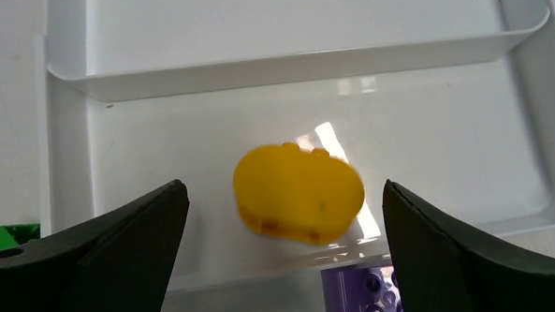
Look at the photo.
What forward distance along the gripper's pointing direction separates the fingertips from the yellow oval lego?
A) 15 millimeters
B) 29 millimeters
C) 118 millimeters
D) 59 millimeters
A)

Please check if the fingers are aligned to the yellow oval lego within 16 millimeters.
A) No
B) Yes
A)

